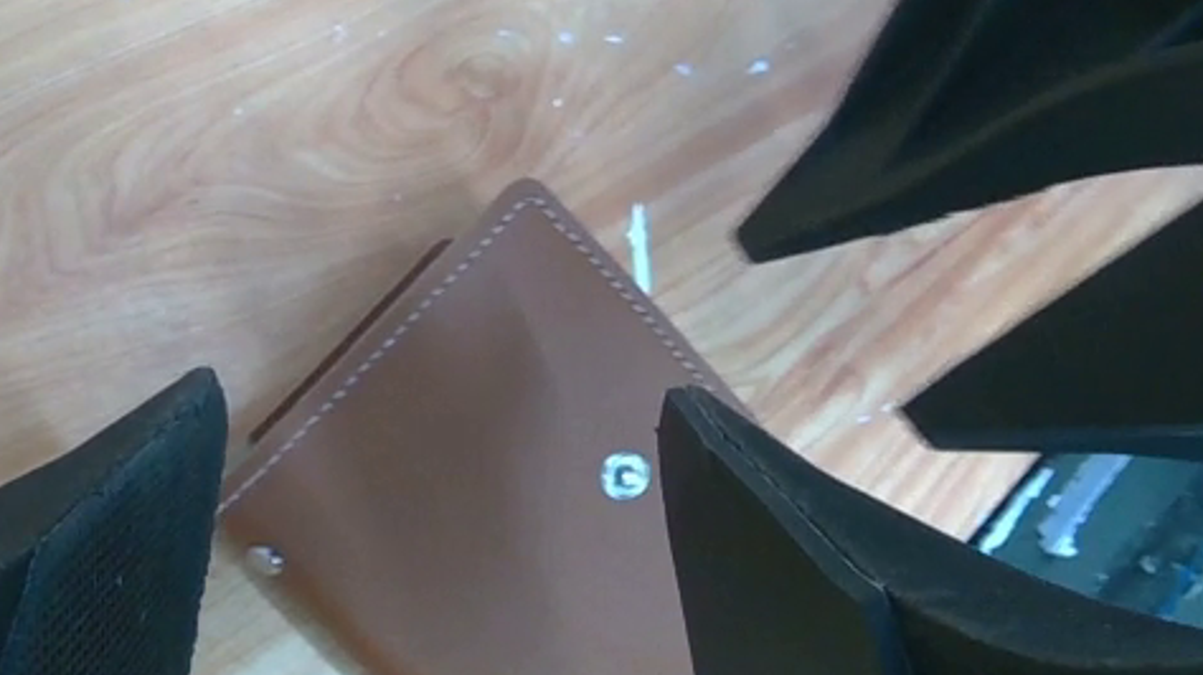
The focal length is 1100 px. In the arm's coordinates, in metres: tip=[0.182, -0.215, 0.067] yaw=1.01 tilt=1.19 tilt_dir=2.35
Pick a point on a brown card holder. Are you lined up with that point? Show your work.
Brown card holder: at (440, 503)
Spot straight below the gripper: (337, 422)
Error right in the image ≈ 0.020 m
Error up in the image ≈ -0.012 m
Image right, in the arm's axes = (cos(yaw), sin(yaw)) = (cos(1.01), sin(1.01)) = (0.532, 0.847)
Image up, in the arm's axes = (-sin(yaw), cos(yaw)) = (-0.847, 0.532)
Move = error right * image right + error up * image up = 0.020 * (0.532, 0.847) + (-0.012) * (-0.847, 0.532) = (0.021, 0.011) m
Goal = tip + move = (0.182, -0.215) + (0.021, 0.011) = (0.203, -0.204) m
Distance to move = sqrt(0.021^2 + 0.011^2) = 0.024 m
Lined up (within 0.02 m)? 0.024 >= 0.02, so no
